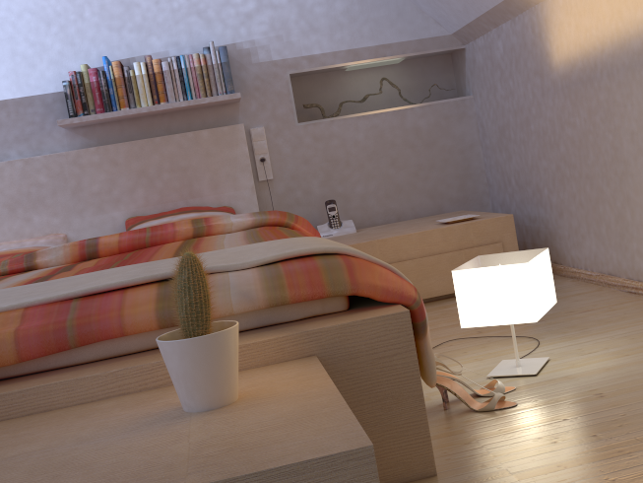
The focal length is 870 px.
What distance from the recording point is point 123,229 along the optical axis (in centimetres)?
461

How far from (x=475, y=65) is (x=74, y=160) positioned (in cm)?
220

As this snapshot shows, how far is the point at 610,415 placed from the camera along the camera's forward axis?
2007 millimetres

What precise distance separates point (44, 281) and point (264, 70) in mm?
2455

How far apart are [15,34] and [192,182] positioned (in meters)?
1.18

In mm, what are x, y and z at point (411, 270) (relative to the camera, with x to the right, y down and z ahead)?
(407, 131, 3944)

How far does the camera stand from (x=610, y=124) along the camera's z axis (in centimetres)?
331

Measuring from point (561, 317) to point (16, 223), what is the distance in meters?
2.82

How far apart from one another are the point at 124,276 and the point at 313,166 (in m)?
2.83

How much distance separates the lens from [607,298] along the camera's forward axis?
3340 millimetres

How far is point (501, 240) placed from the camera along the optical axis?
158 inches

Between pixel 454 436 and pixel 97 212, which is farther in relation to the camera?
pixel 97 212

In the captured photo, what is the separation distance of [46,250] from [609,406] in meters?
2.38

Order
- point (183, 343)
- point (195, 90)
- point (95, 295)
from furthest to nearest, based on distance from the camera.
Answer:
point (195, 90), point (95, 295), point (183, 343)

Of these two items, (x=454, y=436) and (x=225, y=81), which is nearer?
(x=454, y=436)

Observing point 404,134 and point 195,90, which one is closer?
point 195,90

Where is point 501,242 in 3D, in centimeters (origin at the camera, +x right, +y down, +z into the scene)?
(83, 1, 399)

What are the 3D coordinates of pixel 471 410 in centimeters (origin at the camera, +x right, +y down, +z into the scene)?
(39, 44, 225)

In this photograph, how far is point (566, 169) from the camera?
380 cm

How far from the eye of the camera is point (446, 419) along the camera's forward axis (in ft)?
7.27

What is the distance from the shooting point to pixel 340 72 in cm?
511

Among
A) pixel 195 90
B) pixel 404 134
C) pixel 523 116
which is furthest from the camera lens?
pixel 404 134

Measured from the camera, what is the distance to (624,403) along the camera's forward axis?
207 centimetres
